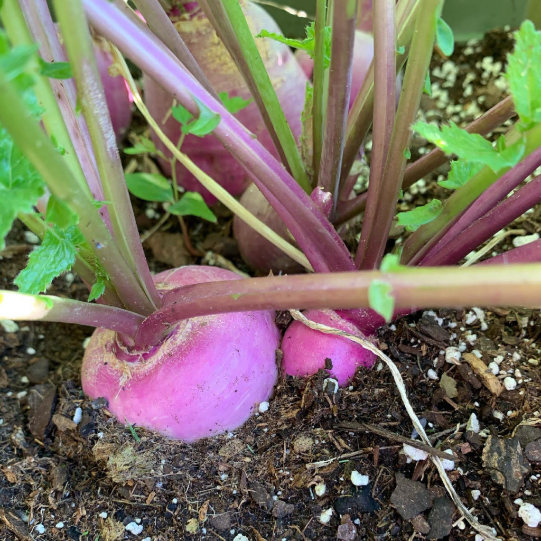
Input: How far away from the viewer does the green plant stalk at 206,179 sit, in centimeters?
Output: roughly 31.8cm
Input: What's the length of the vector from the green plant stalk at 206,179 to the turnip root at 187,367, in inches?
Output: roughly 2.9in
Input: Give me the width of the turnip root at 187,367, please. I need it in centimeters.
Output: roughly 7.2cm
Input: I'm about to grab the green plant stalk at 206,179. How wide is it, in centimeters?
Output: roughly 0.4cm
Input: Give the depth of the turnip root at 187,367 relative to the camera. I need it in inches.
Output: roughly 11.6in
